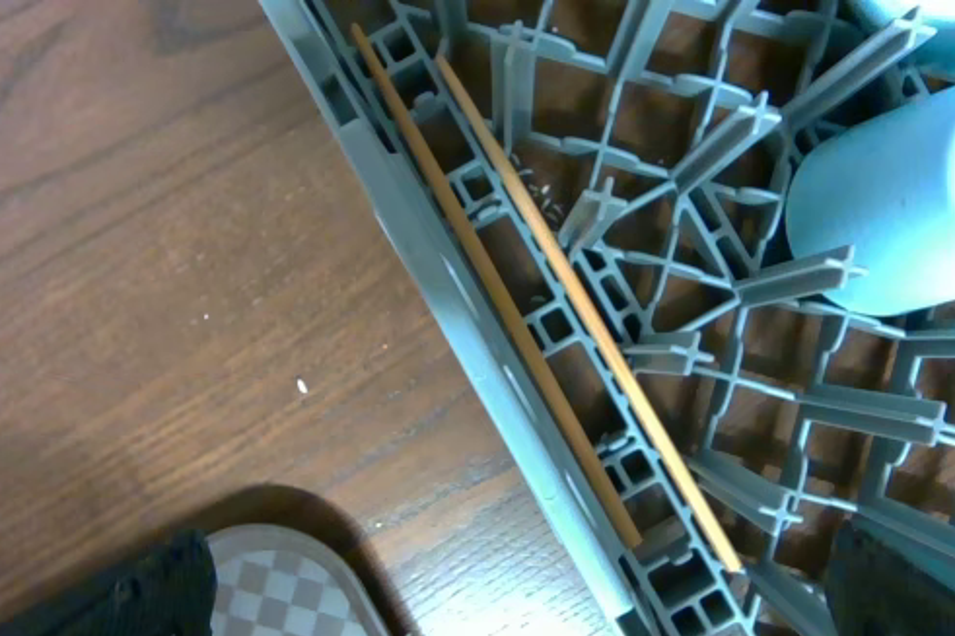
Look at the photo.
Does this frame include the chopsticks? yes
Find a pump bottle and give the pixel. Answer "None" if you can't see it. None
